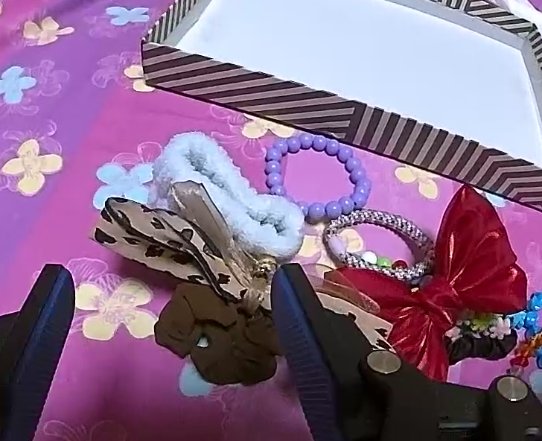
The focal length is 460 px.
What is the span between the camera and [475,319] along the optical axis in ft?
0.72

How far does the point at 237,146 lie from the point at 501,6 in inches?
15.29

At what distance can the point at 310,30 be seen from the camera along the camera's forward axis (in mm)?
372

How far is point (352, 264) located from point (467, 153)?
0.368ft

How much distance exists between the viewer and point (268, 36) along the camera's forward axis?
0.36 metres

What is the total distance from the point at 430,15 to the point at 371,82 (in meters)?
0.16

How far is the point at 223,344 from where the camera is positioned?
0.19 meters

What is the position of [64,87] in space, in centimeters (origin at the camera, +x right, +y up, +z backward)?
(-14.7, 9.5, -29.5)

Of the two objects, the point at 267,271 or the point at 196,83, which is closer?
the point at 267,271

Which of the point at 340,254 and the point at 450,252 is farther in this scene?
the point at 340,254

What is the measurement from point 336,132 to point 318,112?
0.066 ft

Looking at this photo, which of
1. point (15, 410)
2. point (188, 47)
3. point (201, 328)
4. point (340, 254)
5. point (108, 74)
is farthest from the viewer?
point (188, 47)

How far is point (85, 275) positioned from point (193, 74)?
149 millimetres

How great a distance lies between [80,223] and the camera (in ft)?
0.78

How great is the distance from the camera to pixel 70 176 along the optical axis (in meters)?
0.25

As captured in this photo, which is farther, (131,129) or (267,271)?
(131,129)

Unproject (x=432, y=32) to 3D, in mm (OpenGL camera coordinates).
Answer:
(164, 173, -401)

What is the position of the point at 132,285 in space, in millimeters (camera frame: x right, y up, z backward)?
(-69, -34, -223)

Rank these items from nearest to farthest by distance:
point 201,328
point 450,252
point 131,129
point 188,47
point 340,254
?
point 201,328
point 450,252
point 340,254
point 131,129
point 188,47

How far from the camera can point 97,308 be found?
213mm

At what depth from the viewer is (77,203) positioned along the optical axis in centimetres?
24.4

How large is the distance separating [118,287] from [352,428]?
0.565 ft

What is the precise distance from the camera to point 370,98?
32.9cm
